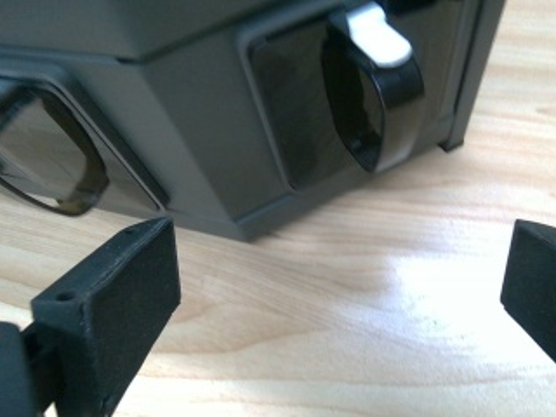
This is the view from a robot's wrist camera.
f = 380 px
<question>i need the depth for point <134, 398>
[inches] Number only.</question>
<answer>6.9</answer>
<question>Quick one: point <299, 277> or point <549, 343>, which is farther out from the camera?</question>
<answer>point <299, 277></answer>
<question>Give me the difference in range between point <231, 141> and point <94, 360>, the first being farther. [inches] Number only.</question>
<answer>3.0</answer>
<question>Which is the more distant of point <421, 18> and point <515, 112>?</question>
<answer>point <515, 112></answer>
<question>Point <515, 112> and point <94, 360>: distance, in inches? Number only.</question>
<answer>9.8</answer>
